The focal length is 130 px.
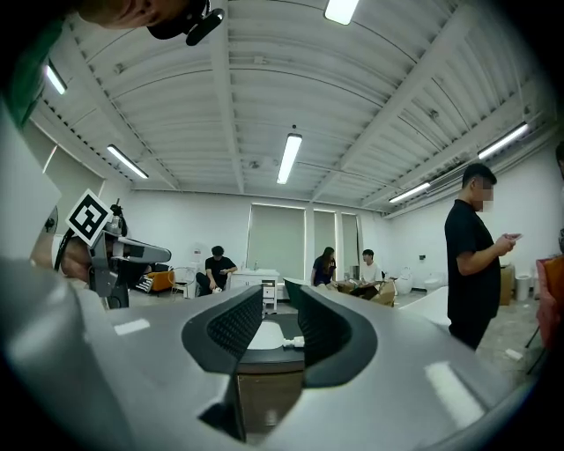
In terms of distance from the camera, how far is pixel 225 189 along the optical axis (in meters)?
3.33

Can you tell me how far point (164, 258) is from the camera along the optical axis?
19.3 centimetres

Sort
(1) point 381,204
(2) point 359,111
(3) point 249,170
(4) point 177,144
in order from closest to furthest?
(2) point 359,111 < (4) point 177,144 < (3) point 249,170 < (1) point 381,204

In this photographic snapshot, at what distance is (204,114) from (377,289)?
13.322 feet

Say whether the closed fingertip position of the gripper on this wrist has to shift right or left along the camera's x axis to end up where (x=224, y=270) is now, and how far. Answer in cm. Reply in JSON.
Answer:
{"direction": "left", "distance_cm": 101.3}

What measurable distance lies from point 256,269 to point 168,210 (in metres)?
2.93

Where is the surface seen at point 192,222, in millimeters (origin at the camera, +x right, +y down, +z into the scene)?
(-2262, 47, 3185)

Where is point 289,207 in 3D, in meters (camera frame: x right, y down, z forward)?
(0.314, -0.375, 3.762)

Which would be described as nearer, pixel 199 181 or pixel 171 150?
pixel 171 150

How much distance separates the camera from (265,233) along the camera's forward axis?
3516mm

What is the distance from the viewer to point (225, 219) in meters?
3.37

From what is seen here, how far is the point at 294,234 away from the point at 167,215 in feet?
11.73

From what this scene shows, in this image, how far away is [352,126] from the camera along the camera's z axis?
1523 mm

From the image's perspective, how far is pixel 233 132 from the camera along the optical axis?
63.04 inches

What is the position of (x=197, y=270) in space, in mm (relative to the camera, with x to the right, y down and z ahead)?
(-1849, 1156, 2705)

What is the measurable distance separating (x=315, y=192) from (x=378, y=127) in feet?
7.16

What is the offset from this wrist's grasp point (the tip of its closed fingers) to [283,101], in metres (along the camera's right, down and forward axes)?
(0.067, -1.487, 1.193)

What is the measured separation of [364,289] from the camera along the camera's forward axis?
6.940 ft

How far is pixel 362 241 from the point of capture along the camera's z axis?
3.70 meters

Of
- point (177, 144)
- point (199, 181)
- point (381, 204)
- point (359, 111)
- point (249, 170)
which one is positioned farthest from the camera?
point (381, 204)

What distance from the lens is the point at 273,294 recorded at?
2.59 m

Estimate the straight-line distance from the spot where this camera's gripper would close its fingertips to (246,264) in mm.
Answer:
3406

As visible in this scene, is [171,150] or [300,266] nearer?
[171,150]

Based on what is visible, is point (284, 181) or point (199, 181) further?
point (199, 181)

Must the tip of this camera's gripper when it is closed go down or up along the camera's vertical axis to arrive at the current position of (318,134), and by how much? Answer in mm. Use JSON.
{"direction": "up", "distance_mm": 1345}

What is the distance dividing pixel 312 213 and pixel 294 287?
6.756 feet

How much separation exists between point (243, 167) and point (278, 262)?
8.003 feet
